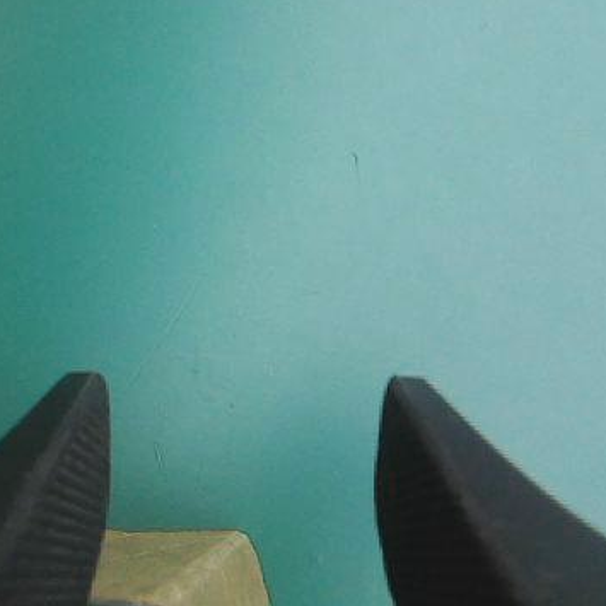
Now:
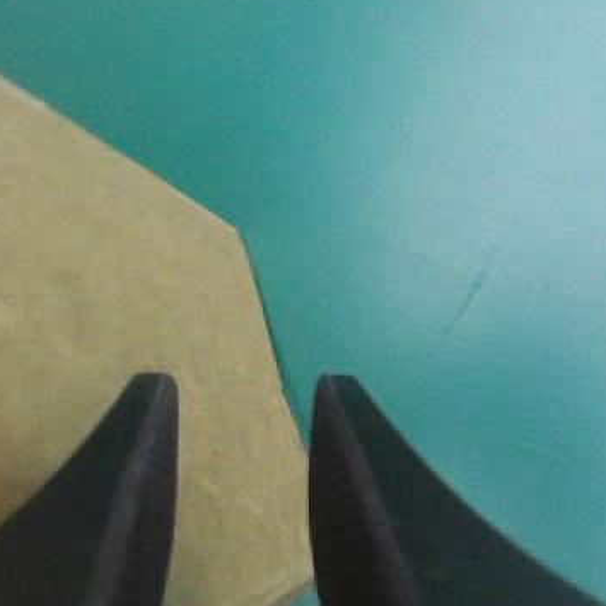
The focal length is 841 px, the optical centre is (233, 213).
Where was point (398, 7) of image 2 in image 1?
[155, 369]
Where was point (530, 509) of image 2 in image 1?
out of view
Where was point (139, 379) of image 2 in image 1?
on the gripper
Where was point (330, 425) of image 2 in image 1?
on the gripper
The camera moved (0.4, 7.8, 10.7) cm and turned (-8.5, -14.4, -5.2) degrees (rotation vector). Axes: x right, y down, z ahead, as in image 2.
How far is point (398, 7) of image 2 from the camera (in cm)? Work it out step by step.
Same point in image 1: (155, 369)
Lens distortion: small
With the camera's turn undone = (155, 369) rotated by (8.5, 14.4, 5.2) degrees = (359, 245)
Disparity in y = 245 - 7 = 238 px
Pixels from centre = 245 - 213 = 32 px
Depth = (focal length * move down - pixels from centre * move ahead) / disparity = (841 * 7.8 - 32 * 10.7) / 238 = (6559.8 - 342.4) / 238 = 6217.4 / 238 = 26.1 cm
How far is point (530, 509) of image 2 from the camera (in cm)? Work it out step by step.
Same point in image 1: out of view, so can't triangulate
Estimated depth ~ 23.7 cm
